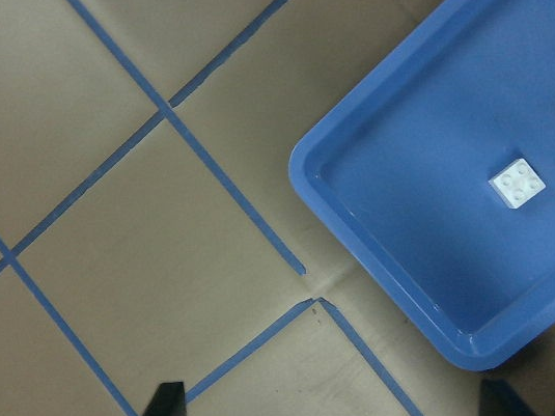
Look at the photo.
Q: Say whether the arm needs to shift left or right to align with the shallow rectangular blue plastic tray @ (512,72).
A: right
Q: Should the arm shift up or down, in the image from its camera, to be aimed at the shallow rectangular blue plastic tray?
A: up
